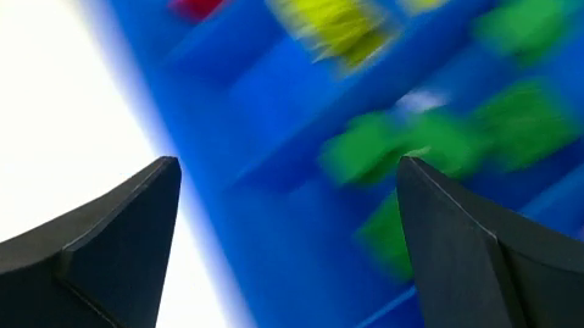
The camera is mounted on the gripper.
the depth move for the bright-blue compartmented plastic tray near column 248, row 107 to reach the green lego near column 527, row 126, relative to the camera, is closer
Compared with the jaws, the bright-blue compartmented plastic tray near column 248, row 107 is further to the left in the image.
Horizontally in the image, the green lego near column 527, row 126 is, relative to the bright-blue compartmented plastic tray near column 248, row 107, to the right.
